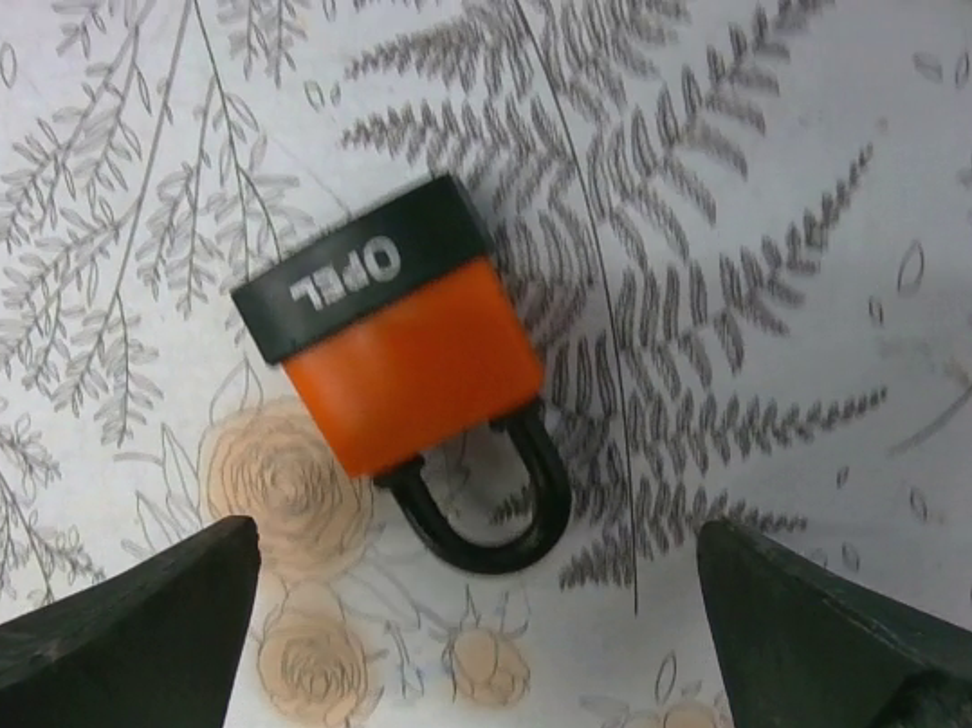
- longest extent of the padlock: 7.1 cm
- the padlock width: 4.1 cm
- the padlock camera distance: 13.4 cm
